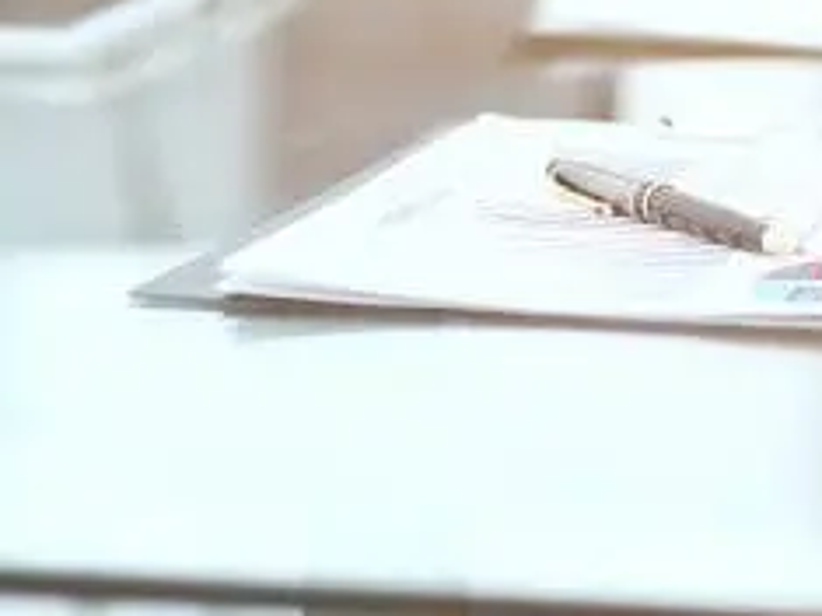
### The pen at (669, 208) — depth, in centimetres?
It's roughly 203.5 cm from the lens.

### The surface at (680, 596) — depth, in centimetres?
It's roughly 160.2 cm from the lens.

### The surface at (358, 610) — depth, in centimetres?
It's roughly 161.0 cm from the lens.

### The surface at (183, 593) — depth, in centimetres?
It's roughly 161.9 cm from the lens.

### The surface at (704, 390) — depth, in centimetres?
It's roughly 183.1 cm from the lens.

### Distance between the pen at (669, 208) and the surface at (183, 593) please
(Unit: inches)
18.7 in or so.

